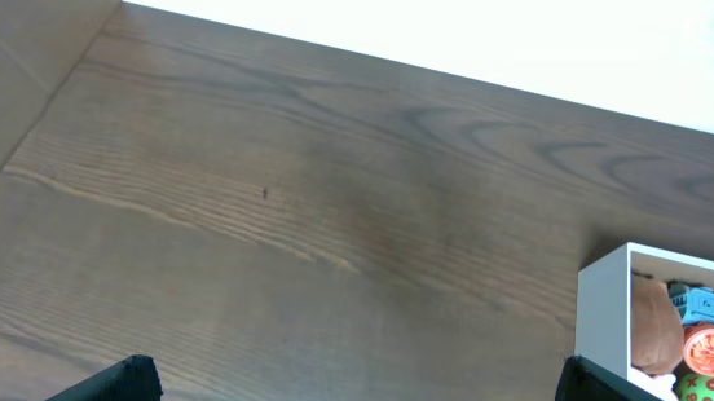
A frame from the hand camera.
the plush near (x=656, y=331) end-to-end length ... 9 cm
the plush near (x=656, y=331)_width ... 5 cm
lens-to-plush near (x=656, y=331) distance ... 41 cm
